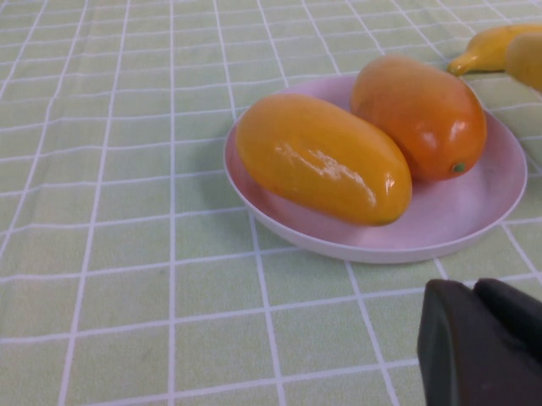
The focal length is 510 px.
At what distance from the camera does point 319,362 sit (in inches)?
9.22

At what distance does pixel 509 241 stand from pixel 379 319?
93 mm

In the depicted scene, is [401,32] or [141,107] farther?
[401,32]

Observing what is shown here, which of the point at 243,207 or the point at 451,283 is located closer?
the point at 451,283

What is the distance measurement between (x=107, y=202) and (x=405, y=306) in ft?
0.620

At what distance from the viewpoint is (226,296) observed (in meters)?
0.264

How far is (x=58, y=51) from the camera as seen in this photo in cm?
48.5

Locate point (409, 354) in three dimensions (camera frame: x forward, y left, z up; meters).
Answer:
(0.235, -0.065, -0.066)

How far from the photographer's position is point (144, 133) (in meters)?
0.380

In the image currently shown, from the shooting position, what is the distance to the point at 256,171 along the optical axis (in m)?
0.288

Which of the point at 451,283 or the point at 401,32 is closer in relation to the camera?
the point at 451,283

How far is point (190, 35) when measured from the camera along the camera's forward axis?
1.655ft

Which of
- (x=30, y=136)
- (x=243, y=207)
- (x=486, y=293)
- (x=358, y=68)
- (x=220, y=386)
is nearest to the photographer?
(x=486, y=293)

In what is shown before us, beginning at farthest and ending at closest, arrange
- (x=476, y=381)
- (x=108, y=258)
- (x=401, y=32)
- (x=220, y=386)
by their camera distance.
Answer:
1. (x=401, y=32)
2. (x=108, y=258)
3. (x=220, y=386)
4. (x=476, y=381)

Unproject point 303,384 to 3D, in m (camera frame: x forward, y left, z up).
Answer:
(0.227, -0.016, -0.077)

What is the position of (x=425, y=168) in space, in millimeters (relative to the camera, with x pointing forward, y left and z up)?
(290, -89, 23)

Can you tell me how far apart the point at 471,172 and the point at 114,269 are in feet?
0.738

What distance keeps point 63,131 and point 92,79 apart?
79 mm

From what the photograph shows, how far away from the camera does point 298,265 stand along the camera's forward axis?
27.8 cm

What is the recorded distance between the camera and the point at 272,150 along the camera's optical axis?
0.278m

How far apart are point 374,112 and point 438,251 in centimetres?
9.4

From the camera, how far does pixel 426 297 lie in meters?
0.114

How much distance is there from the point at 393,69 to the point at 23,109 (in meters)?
0.286
